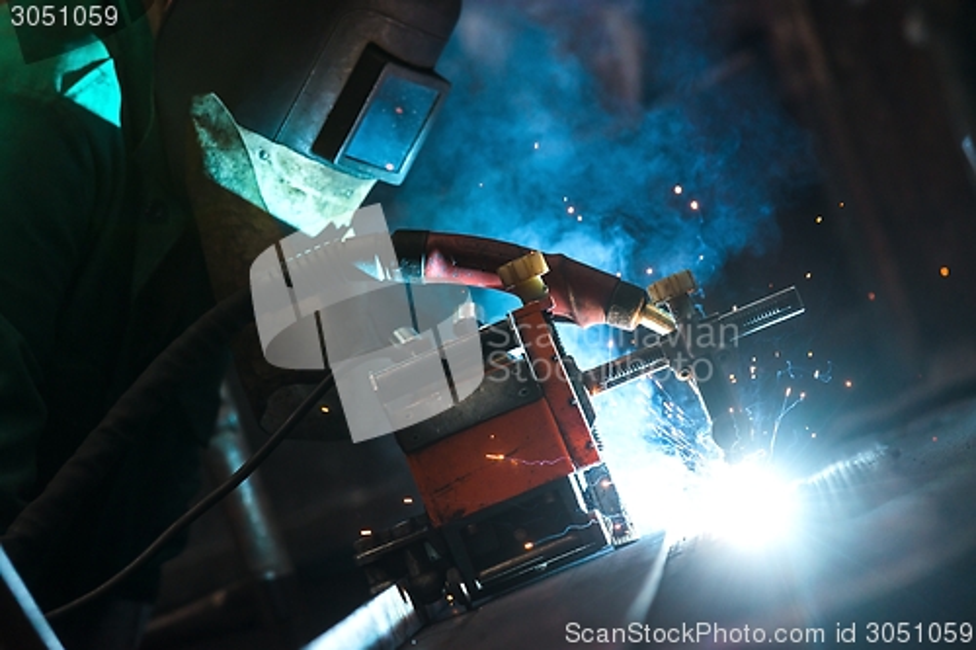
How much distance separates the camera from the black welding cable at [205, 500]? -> The distance between the lens and the black welding cable at [205, 500] is 0.854 m.
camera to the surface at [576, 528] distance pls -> The depth of the surface at [576, 528] is 1.025 m.
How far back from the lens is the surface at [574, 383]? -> The depth at the surface at [574, 383] is 1.024 m.
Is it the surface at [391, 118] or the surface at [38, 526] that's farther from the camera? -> Between the surface at [38, 526] and the surface at [391, 118], the one that lies farther from the camera is the surface at [391, 118].
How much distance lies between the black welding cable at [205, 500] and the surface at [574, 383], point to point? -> Going straight from the black welding cable at [205, 500] to the surface at [574, 383] covers 0.384 m.
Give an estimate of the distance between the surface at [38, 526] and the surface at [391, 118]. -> The estimated distance from the surface at [391, 118] to the surface at [38, 526] is 0.626 m.
